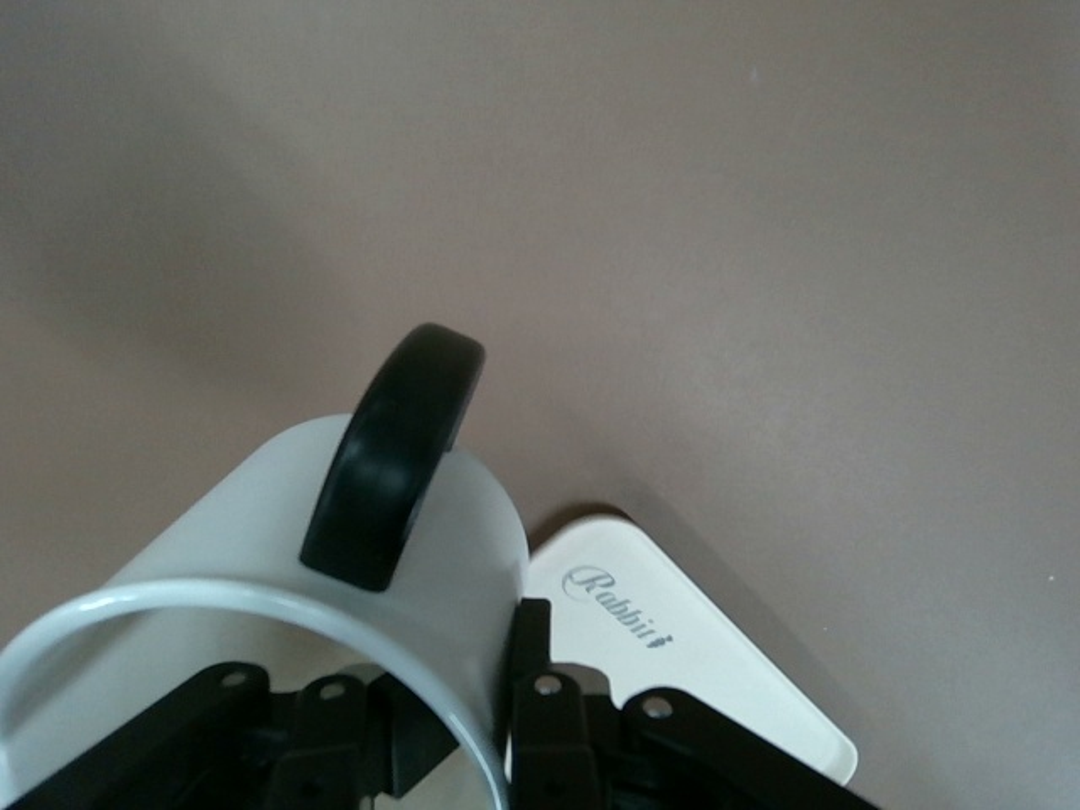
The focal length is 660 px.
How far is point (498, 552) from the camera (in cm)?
14.9
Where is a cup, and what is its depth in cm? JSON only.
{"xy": [287, 572], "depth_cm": 10.4}
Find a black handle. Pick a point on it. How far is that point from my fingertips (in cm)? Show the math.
Where the fingertips would meet: pixel (504, 659), depth ~ 16.4 cm
Black handle: pixel (392, 456), depth ~ 10.5 cm
Forward = object depth - fingertip depth = 10.5 - 16.4 = -5.9 cm
Right of the fingertips ~ -1.4 cm
Down from the fingertips ~ -5.5 cm
Straight-line distance = sqrt(forward**2 + right**2 + down**2) = sqrt((-5.9)**2 + (-1.4)**2 + (-5.5)**2) = 8.2 cm
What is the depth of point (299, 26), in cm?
28.4
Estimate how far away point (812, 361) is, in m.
0.369
